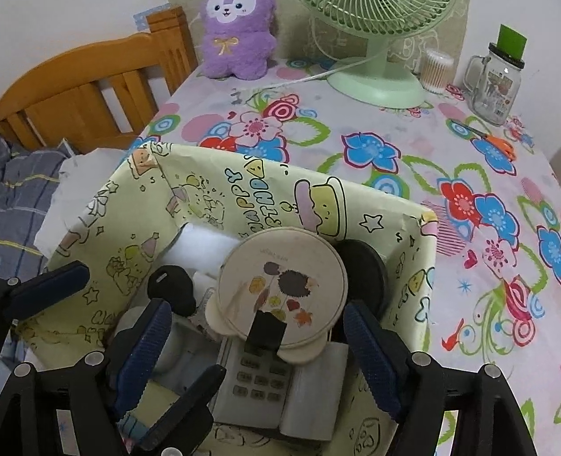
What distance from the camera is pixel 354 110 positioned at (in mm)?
353

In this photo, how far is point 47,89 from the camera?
1.590ft

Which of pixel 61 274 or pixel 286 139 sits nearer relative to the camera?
pixel 61 274

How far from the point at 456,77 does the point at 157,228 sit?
2.035ft

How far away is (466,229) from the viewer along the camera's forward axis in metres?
0.23

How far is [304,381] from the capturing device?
0.13 meters

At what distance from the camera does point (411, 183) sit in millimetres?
270

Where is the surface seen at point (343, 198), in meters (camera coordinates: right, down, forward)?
(0.034, -0.016, 0.144)

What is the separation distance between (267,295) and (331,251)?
0.147 ft

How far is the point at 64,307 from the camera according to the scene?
12.5 centimetres

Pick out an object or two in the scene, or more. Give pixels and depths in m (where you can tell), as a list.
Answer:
- mirror [281,283]
- box [414,248]: 0.131 m

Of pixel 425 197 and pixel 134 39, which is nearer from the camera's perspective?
pixel 425 197

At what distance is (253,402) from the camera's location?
0.13 meters

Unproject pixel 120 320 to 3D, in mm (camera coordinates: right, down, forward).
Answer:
(-119, 70, 171)

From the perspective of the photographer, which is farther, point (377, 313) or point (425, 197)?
point (425, 197)

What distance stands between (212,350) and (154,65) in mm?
611

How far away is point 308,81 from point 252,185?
33.7cm

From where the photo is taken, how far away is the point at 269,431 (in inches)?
5.01
